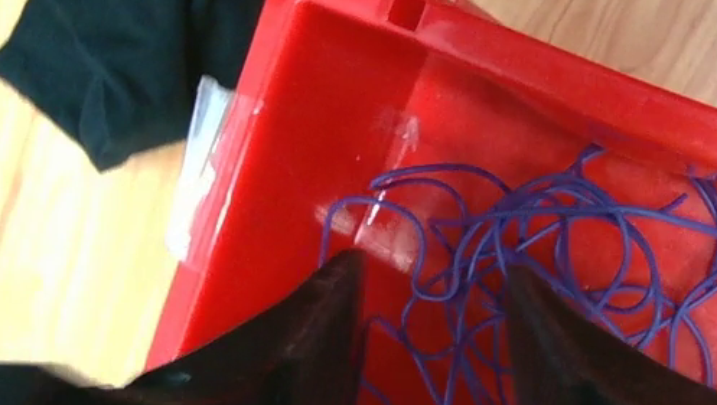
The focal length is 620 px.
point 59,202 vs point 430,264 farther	point 59,202
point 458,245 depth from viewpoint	20.1cm
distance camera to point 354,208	21.1cm
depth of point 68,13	20.0cm
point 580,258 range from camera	18.8cm
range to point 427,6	12.7cm
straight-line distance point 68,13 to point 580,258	17.4cm
